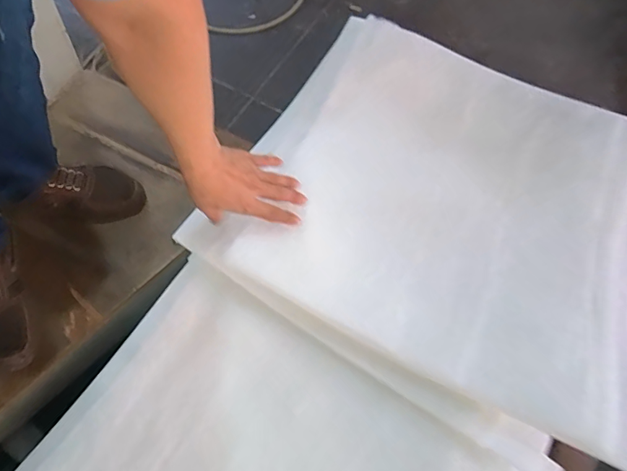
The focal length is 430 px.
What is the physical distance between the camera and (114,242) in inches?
29.44

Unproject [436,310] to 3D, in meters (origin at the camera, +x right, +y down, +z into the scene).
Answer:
(0.168, 0.107, 0.660)

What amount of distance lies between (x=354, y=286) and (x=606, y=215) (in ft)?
1.344

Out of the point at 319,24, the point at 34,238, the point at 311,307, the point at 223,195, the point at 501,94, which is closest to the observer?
the point at 223,195

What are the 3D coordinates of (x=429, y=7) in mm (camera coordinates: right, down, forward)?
(376, -775, 1548)

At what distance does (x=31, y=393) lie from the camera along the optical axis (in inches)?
25.91

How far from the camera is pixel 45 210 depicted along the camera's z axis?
0.726 metres

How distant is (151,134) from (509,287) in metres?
0.712

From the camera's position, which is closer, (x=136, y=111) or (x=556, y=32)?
(x=136, y=111)

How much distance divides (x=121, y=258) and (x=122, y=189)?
132mm

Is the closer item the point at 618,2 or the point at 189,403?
the point at 189,403

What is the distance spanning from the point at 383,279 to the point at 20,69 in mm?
558

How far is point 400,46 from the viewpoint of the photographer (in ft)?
2.825

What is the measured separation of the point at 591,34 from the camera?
4.970 ft

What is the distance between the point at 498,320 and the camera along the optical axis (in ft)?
2.172

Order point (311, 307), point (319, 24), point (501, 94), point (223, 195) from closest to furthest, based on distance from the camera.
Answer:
point (223, 195), point (311, 307), point (501, 94), point (319, 24)

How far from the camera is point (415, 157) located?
826 millimetres

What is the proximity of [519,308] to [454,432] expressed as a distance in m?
0.194

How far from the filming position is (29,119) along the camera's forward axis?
516 millimetres

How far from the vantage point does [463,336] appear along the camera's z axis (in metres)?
0.645

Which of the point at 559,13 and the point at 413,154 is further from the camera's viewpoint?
the point at 559,13

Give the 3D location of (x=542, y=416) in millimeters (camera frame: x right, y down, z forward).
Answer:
(279, 227, 606)

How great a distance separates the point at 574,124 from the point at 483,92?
0.153m
